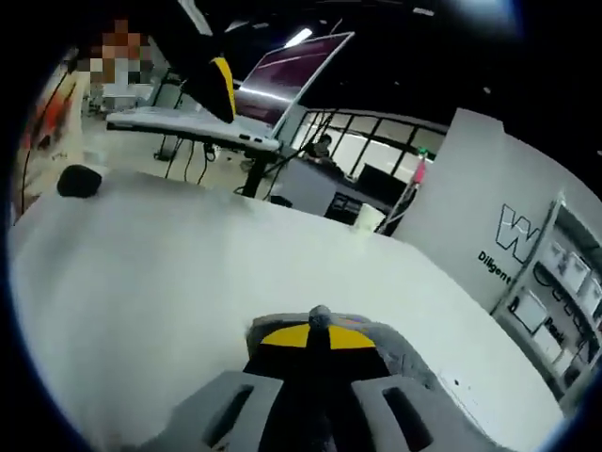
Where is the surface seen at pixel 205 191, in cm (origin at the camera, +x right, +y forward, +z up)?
(-20.6, 34.3, 8.5)

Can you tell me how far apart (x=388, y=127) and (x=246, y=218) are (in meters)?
4.229

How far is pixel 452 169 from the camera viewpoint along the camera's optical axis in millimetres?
1942

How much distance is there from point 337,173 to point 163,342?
2621mm

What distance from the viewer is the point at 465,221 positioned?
1.851 m

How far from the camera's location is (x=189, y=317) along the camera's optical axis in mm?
127

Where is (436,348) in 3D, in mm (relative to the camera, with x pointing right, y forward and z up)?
(189, 221, -172)

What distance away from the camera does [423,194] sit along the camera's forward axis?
2.253 m

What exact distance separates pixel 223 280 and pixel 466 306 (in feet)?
2.134

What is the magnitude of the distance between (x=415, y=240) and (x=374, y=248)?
2158 millimetres

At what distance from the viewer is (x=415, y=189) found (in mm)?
2214

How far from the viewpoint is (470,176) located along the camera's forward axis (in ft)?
5.806

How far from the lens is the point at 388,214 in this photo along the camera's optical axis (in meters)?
2.506

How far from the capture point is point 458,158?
186.9 centimetres

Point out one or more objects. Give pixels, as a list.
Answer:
- towel (400,353)

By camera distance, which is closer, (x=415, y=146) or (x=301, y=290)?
(x=301, y=290)

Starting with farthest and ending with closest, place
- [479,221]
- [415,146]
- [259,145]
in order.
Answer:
[415,146] → [479,221] → [259,145]
